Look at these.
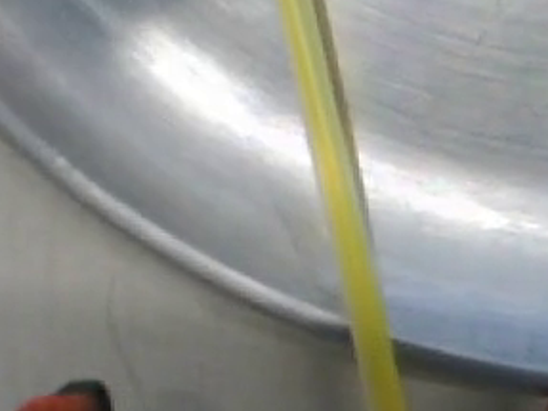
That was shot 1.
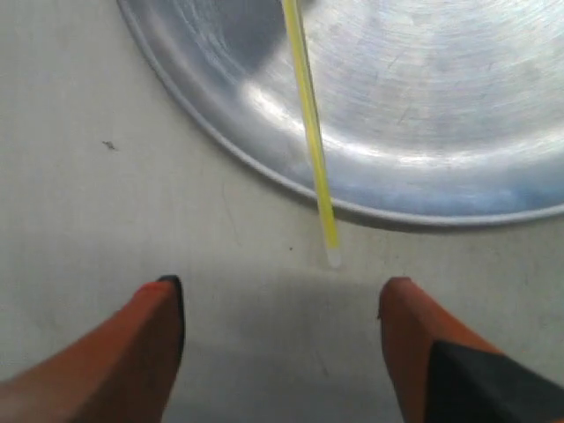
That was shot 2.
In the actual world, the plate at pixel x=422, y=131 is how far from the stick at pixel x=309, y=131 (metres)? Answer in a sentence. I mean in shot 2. I get 0.042 m.
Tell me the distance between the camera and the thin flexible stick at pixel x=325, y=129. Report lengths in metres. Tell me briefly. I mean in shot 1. Approximately 0.136 m.
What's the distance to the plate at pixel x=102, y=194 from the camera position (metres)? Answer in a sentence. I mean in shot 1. It's roughly 0.138 m from the lens.
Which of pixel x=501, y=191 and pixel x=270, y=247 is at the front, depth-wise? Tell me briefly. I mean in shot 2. Looks like pixel x=501, y=191.
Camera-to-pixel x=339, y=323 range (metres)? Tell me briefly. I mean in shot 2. 0.179 m.
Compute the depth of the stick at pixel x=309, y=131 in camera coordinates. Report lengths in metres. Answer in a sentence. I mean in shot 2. Its depth is about 0.170 m.
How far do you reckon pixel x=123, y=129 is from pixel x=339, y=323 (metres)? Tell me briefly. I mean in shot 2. Close to 0.126 m.
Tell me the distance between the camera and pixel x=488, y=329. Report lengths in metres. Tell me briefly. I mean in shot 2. 0.166 m, roughly.
